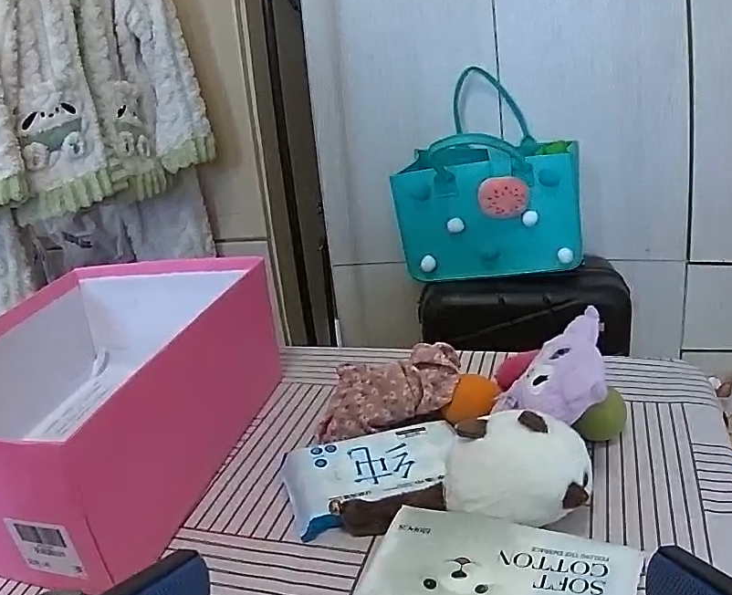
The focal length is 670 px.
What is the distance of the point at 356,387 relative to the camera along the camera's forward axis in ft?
1.56

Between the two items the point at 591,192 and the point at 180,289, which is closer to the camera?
the point at 180,289

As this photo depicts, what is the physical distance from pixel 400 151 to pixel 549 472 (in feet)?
3.30

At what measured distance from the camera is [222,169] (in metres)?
1.49

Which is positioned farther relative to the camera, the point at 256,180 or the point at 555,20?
the point at 256,180

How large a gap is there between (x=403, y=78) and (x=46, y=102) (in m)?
0.64

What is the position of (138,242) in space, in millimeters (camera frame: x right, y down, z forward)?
(-500, -132, 1445)

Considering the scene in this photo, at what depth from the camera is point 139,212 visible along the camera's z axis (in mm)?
1436

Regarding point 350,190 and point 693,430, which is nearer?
point 693,430

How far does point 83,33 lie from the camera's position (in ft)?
3.73

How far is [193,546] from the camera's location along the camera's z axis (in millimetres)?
393

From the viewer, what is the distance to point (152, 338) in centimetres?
61.8

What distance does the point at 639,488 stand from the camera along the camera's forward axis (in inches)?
15.70

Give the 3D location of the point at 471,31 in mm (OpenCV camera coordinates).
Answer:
(181, -491, 1171)

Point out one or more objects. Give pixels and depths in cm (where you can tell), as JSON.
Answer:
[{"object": "blue tissue pack", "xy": [371, 473], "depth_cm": 42.6}, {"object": "black case", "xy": [526, 313], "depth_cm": 109.3}, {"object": "floral pouch", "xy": [389, 391], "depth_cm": 47.7}, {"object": "purple plush", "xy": [562, 372], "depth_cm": 40.0}, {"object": "robe", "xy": [69, 62], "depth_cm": 109.4}, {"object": "orange ball", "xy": [475, 395]}]

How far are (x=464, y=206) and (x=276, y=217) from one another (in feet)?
1.86

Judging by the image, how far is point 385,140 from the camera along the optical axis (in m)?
1.28

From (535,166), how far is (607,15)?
0.34 meters
